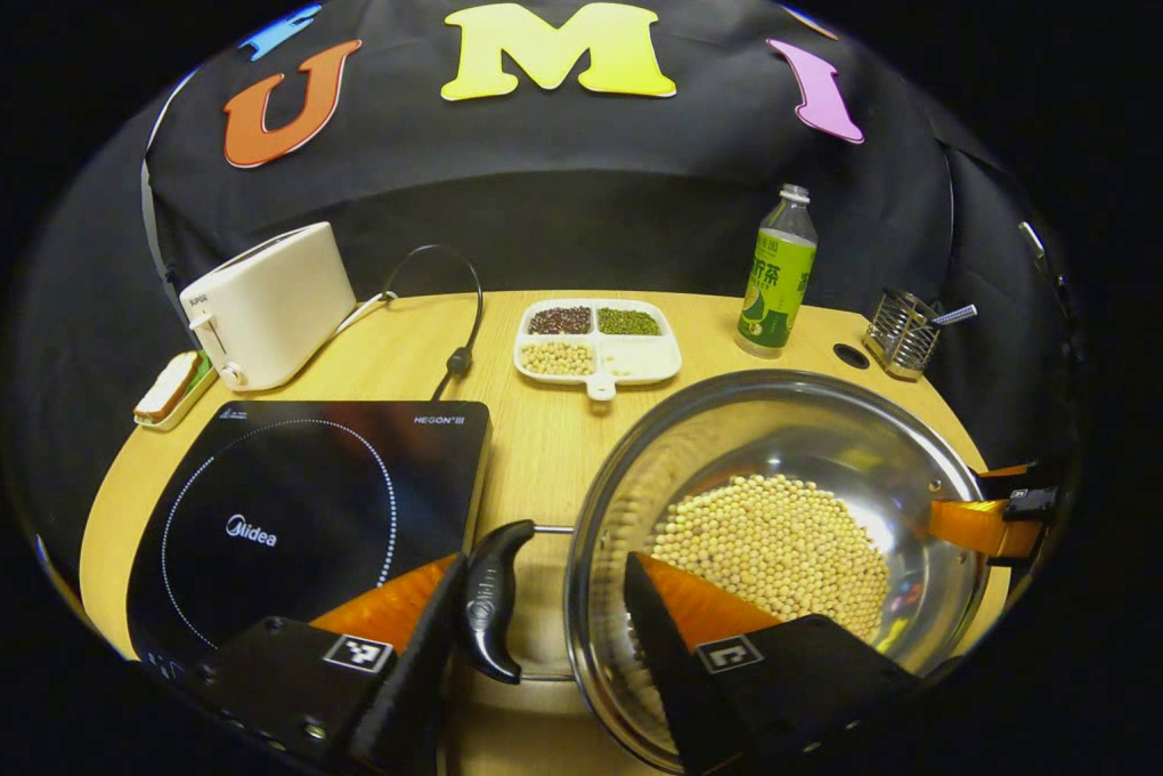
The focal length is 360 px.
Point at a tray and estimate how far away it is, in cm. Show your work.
Position in the image: (637, 360)
Edges: (513, 349), (678, 349)
Size in pixels = 678 - 513 = 165 px
Real size ≈ 15.4 cm
Distance from the camera = focal length × real size / size in pixels = 360 × 15.4 / 165 = 33.6 cm
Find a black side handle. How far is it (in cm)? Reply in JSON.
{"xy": [491, 565], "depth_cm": 12.5}
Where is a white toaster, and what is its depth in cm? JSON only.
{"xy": [273, 300], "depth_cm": 27.5}
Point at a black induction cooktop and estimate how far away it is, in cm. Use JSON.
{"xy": [318, 496], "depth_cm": 16.7}
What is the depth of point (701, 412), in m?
0.181
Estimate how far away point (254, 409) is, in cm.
22.5
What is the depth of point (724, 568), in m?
0.159
